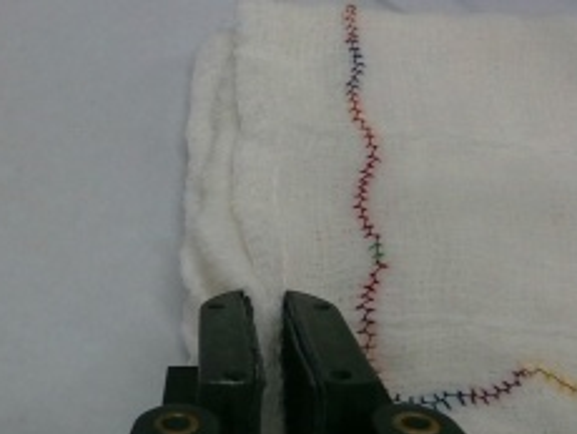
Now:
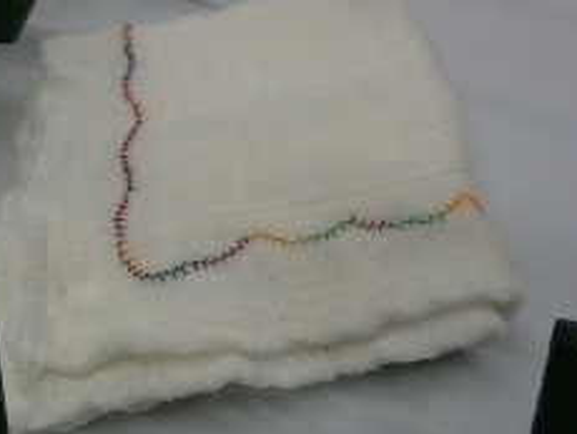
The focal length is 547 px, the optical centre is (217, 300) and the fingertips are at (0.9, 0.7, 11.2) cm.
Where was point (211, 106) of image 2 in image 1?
[467, 162]
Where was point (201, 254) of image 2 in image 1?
[469, 384]
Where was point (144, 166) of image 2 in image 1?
[391, 231]
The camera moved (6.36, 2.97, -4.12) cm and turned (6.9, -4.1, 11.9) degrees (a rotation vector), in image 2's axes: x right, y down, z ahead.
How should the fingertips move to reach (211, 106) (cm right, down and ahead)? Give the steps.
Same point in image 1: (467, 162)
Lens distortion: small
With the camera's turn undone = (467, 162) rotated by (-6.9, 4.1, -11.9) degrees = (480, 174)
Shift in x = 480 - 211 = 269 px
Pixels from centre = 480 - 217 = 263 px
Depth = (focal length * move right - pixels from centre * move ahead) / shift = (547 * 6.36 - 263 * (-4.12)) / 269 = (3478.92 - (-1083.56)) / 269 = 4562.48 / 269 = 17.0 cm
Right of the camera = (x - centre x) * depth / focal length = (211 - 217) * 17.0 / 547 = -0.2 cm
Down from the camera = (y - centre y) * depth / focal length = (106 - 300) * 17.0 / 547 = -6.0 cm
Offset = (right, down, depth) - fingertips = (-0.2, -6.0, 17.0) - (0.9, 0.7, 11.2) = (-1.1, -6.7, 5.8) cm
Is that point where the fingertips would close? no
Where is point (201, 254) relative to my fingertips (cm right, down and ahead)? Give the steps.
Same point in image 1: (469, 384)
Lens distortion: small
With the camera's turn undone = (469, 384) rotated by (-6.9, 4.1, -11.9) degrees = (544, 395)
Shift in x = 544 - 201 = 343 px
Pixels from centre = 544 - 217 = 327 px
Depth = (focal length * move right - pixels from centre * move ahead) / shift = (547 * 6.36 - 327 * (-4.12)) / 343 = (3478.92 - (-1347.24)) / 343 = 4826.16 / 343 = 14.1 cm
Right of the camera = (x - centre x) * depth / focal length = (201 - 217) * 14.1 / 547 = -0.4 cm
Down from the camera = (y - centre y) * depth / focal length = (254 - 300) * 14.1 / 547 = -1.2 cm
Offset = (right, down, depth) - fingertips = (-0.4, -1.2, 14.1) - (0.9, 0.7, 11.2) = (-1.3, -1.9, 2.9) cm
Is that point where the fingertips would close? no
